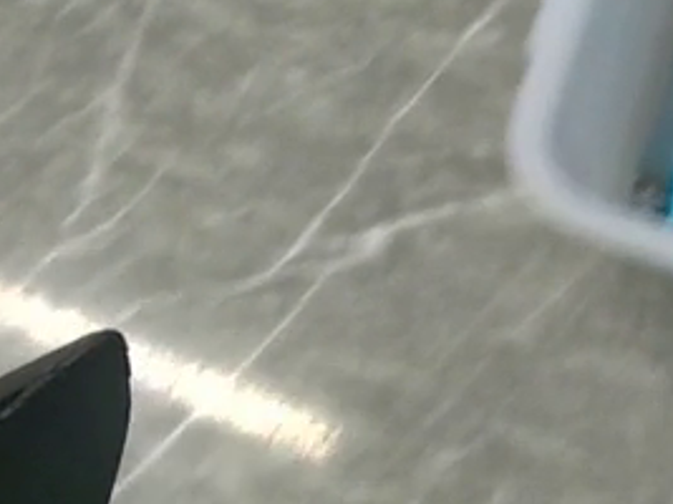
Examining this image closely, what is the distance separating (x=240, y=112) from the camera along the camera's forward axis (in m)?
0.49

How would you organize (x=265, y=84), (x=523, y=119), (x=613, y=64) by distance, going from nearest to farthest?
(x=523, y=119)
(x=613, y=64)
(x=265, y=84)

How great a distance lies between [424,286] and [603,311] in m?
0.08

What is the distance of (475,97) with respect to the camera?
0.47 meters

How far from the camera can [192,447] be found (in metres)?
0.43

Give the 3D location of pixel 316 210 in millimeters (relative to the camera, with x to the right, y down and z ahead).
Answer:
(-8, -19, 463)

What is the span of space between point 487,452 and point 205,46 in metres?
0.24

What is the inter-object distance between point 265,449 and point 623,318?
0.16m

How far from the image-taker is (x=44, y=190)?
0.49m

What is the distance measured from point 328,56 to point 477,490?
0.724ft

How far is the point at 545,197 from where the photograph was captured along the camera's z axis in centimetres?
33.6

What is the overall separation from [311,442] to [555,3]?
0.21 metres

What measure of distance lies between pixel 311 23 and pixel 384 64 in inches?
1.77

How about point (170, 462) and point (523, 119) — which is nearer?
point (523, 119)

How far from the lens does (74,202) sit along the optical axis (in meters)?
0.49

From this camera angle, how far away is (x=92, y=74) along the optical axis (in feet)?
1.67

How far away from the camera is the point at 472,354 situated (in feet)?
1.40

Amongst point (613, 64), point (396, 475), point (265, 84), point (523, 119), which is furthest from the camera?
point (265, 84)

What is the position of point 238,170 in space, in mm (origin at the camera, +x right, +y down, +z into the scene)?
(-45, -39, 477)

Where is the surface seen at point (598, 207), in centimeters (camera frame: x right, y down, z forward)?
(8.9, -1.5, 33.0)

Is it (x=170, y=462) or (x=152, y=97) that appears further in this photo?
(x=152, y=97)

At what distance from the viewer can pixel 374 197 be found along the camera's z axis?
461 mm

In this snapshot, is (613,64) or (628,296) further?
(628,296)
